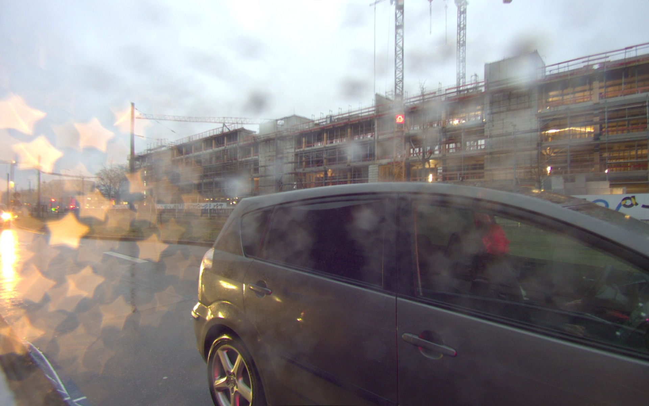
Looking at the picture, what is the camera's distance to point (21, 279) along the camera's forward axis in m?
6.95

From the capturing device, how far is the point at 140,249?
11635 millimetres

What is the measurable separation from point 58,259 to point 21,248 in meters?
4.12

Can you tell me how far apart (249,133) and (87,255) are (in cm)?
7193

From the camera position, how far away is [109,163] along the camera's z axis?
99.4 feet

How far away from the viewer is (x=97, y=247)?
12.4 meters

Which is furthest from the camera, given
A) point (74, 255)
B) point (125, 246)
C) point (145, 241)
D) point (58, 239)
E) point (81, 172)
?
point (81, 172)

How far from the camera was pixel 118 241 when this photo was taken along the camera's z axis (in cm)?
1426

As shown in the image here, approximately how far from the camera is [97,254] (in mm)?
10434

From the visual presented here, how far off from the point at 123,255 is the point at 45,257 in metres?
2.32

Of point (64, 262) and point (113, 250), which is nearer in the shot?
point (64, 262)

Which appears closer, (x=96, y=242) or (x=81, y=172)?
(x=96, y=242)

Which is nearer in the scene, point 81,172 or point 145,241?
point 145,241

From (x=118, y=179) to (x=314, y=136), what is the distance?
40404 millimetres

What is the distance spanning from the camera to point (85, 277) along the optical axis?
281 inches

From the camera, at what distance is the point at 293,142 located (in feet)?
217

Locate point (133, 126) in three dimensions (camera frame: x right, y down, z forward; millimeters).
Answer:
(-15034, -5939, 27231)

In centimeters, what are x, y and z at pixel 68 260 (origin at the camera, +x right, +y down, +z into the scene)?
(-690, 156, 926)

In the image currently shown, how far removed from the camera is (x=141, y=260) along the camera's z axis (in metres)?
9.08

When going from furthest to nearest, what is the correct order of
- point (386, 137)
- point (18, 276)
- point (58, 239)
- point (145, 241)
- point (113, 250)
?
point (386, 137) → point (58, 239) → point (145, 241) → point (113, 250) → point (18, 276)

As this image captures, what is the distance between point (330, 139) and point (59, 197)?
40.9 m

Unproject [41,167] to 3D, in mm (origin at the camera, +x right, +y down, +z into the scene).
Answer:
(-44667, -5358, 54105)

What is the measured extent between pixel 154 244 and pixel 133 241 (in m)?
1.58
